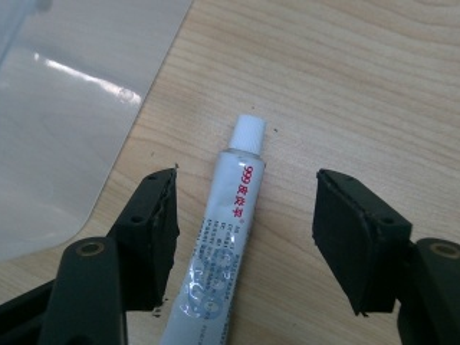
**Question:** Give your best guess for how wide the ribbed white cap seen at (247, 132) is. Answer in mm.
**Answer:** about 13 millimeters

